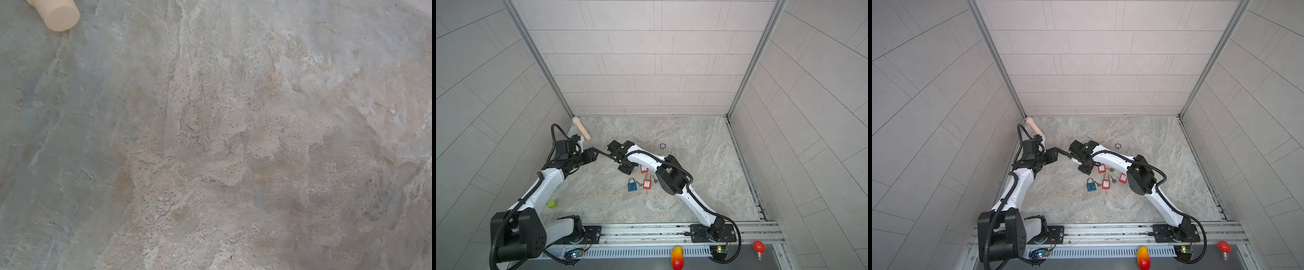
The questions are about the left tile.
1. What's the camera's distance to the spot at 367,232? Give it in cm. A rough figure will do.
The spot at 367,232 sits about 28 cm away.
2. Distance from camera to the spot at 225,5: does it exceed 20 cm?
yes
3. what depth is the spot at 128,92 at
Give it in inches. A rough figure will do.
It's roughly 10 in from the lens.
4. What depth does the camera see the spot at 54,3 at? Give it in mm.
237 mm or so.
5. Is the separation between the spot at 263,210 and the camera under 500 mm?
yes
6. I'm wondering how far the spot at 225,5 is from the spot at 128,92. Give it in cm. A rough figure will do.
Looks like 14 cm.
